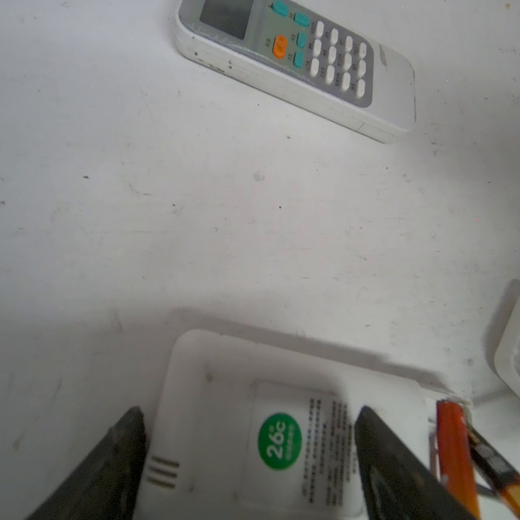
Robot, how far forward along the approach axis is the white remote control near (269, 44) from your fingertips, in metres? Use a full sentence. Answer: Measured along the approach axis, the fingertips are short of the white remote control near (269, 44) by 0.111 metres.
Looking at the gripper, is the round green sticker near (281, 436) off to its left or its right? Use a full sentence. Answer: To grasp the round green sticker near (281, 436), the jaws have to slide right.
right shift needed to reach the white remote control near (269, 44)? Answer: yes
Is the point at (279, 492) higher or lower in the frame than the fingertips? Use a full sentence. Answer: In the frame, the point at (279, 492) appears lower than the fingertips.
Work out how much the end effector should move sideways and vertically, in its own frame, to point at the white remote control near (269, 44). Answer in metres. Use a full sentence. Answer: The in-plane displacement from the gripper axis to the white remote control near (269, 44) amounts to 0.012 metres to the right and 0.109 metres up.
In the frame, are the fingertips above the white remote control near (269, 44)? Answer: No.
